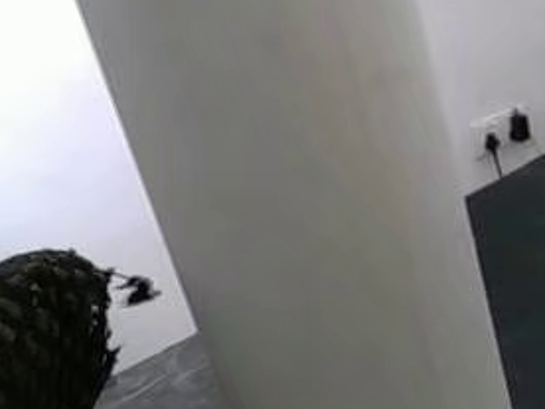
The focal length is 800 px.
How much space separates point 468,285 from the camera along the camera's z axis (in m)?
0.090

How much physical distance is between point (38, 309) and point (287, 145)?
0.032 m

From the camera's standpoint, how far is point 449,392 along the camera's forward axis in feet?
0.290

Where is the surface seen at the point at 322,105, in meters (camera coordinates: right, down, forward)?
(0.005, -0.010, 0.078)

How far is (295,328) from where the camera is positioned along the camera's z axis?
86 millimetres

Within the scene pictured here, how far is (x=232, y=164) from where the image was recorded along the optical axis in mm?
82

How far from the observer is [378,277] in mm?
83

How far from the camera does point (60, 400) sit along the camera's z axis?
0.084 metres

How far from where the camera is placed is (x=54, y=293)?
8.9 centimetres

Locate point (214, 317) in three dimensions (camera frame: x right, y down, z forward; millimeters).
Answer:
(-7, 13, 93)

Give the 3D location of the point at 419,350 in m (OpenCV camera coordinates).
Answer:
(0.016, 0.016, 0.086)

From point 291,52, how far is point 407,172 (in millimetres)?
18

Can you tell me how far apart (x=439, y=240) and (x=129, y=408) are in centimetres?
28.5

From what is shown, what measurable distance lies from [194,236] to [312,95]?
23 mm

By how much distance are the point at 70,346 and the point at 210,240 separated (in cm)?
2.0

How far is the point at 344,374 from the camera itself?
0.086 m

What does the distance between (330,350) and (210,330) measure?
1.7 centimetres

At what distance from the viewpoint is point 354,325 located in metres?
0.084
